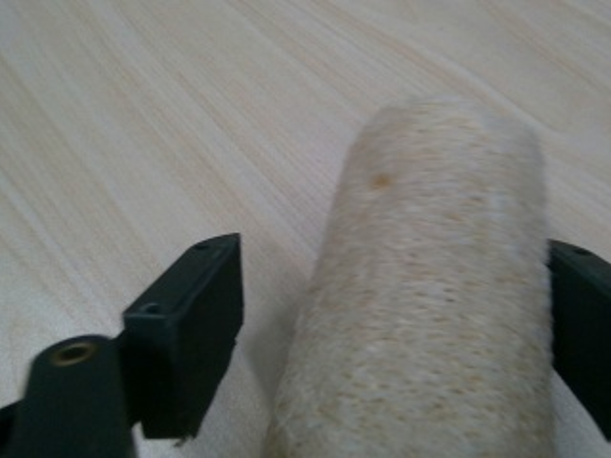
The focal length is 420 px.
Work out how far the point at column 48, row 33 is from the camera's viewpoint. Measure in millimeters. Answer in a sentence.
The point at column 48, row 33 appears at a camera distance of 176 millimetres.
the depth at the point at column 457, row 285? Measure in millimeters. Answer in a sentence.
The depth at the point at column 457, row 285 is 65 millimetres.
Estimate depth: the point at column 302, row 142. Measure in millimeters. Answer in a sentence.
The distance between the lens and the point at column 302, row 142 is 140 millimetres.
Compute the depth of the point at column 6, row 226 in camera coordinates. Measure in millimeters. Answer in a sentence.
In camera coordinates, the point at column 6, row 226 has a depth of 135 millimetres.
